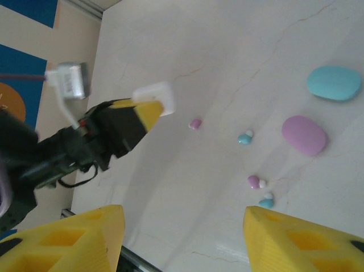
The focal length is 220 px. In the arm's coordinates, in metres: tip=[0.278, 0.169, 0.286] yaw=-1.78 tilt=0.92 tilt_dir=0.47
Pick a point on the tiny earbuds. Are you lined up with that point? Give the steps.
Tiny earbuds: at (244, 138)
Where the gripper would land if lowered straight down: (311, 192)
Gap right in the image ≈ -0.086 m
Gap up in the image ≈ 0.084 m
Image right, in the arm's axes = (cos(yaw), sin(yaw)) = (cos(-1.78), sin(-1.78)) = (-0.208, -0.978)
Image up, in the arm's axes = (-sin(yaw), cos(yaw)) = (0.978, -0.208)
Move = gap right × image right + gap up × image up = -0.086 × (-0.208, -0.978) + 0.084 × (0.978, -0.208) = (0.100, 0.067) m
New position = tip + move = (0.278, 0.169) + (0.100, 0.067) = (0.378, 0.236) m
Distance to move = √(0.100² + 0.067²) = 0.120 m
Lined up (within 0.02 m)? 0.120 ≥ 0.02, so no
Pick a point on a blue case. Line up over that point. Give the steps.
Blue case: at (333, 83)
Where the gripper would land if lowered straight down: (311, 192)
Gap right in the image ≈ 0.043 m
Gap up in the image ≈ 0.136 m
Image right, in the arm's axes = (cos(yaw), sin(yaw)) = (cos(-1.78), sin(-1.78)) = (-0.208, -0.978)
Image up, in the arm's axes = (-sin(yaw), cos(yaw)) = (0.978, -0.208)
Move = gap right × image right + gap up × image up = 0.043 × (-0.208, -0.978) + 0.136 × (0.978, -0.208) = (0.124, -0.070) m
New position = tip + move = (0.278, 0.169) + (0.124, -0.070) = (0.402, 0.099) m
Distance to move = √(0.124² + (-0.070)²) = 0.142 m
Lined up before the move (within 0.02 m)? 0.142 ≥ 0.02, so no
